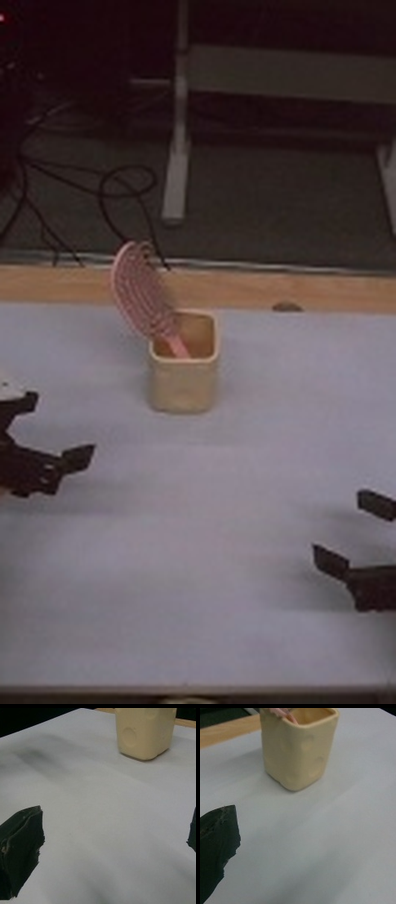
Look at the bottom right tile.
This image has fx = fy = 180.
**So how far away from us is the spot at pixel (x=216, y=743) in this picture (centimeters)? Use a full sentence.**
Looking through the camera, the spot at pixel (x=216, y=743) is about 37.3 centimeters away.

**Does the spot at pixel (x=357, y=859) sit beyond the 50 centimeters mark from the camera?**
no

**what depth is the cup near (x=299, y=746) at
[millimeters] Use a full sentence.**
The distance between the lens and the cup near (x=299, y=746) is 210 millimeters.

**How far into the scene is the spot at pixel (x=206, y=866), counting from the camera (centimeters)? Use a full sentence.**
The spot at pixel (x=206, y=866) sits 6.5 centimeters from the camera.

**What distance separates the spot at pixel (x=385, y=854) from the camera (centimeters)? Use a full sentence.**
In camera coordinates, the spot at pixel (x=385, y=854) has a depth of 22.7 centimeters.

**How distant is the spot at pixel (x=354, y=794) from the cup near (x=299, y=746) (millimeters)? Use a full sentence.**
The distance of the cup near (x=299, y=746) from the spot at pixel (x=354, y=794) is about 133 millimeters.

